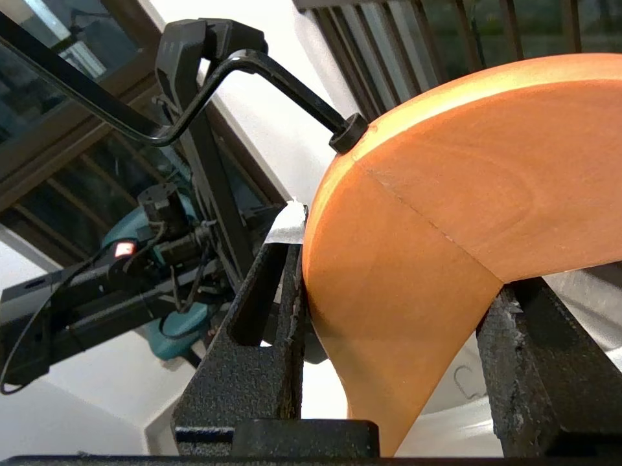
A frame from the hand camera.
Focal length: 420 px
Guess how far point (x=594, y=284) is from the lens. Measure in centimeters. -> 105 centimeters
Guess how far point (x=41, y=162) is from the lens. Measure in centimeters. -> 137 centimeters
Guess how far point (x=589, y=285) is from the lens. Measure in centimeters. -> 105 centimeters
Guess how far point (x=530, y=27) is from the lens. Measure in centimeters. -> 73 centimeters
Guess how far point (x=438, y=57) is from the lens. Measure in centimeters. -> 101 centimeters
